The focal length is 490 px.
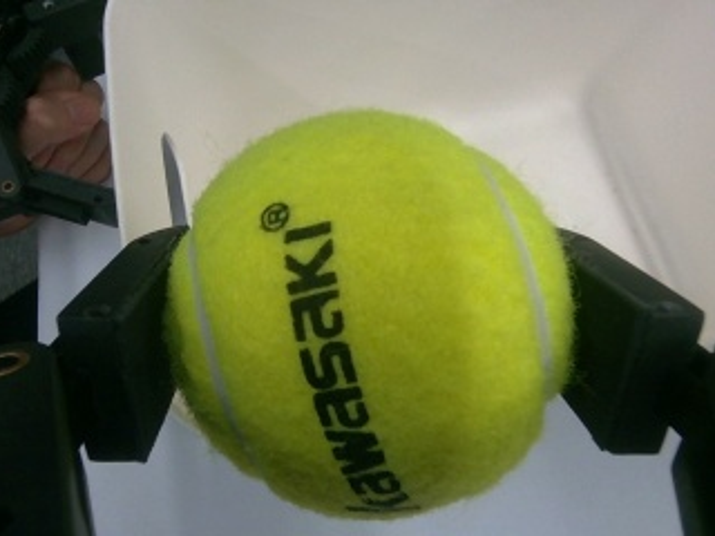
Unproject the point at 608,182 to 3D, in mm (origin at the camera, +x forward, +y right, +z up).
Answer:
(298, 148, 51)

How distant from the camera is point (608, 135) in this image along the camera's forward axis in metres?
0.299

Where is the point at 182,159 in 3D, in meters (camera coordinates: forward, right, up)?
(0.214, -0.080, 0.049)

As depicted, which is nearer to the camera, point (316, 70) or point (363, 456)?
point (363, 456)

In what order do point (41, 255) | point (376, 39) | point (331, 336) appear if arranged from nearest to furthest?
point (331, 336) → point (376, 39) → point (41, 255)

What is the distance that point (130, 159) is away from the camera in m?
0.152

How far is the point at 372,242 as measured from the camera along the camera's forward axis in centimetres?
6.6

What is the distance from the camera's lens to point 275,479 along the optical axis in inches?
2.95

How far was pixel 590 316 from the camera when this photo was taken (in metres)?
0.086

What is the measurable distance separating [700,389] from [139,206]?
5.76 inches

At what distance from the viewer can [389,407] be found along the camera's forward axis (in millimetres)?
67

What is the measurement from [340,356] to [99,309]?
0.037 m

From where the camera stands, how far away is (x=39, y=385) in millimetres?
63

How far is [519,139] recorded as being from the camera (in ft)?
1.014

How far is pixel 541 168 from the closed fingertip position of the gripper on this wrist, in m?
0.230

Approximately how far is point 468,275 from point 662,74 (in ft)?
0.868

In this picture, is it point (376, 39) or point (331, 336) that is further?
point (376, 39)

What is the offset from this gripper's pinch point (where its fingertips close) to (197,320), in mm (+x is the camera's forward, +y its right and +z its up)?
(-40, -25, -2)

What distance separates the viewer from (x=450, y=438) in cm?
6.8

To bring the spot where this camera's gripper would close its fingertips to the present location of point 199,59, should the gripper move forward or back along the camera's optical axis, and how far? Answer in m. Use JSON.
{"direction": "forward", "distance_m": 0.112}

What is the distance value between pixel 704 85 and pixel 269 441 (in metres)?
0.272

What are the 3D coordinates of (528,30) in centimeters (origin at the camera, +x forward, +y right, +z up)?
(27.1, 9.3, 13.0)

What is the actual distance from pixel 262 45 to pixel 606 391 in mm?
233

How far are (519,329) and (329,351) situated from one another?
0.027 meters

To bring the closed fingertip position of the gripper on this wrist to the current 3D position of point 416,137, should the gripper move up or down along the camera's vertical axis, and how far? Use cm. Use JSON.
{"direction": "up", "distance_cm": 2.7}

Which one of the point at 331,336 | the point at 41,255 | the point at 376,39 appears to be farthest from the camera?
the point at 41,255

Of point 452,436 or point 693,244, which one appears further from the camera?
point 693,244
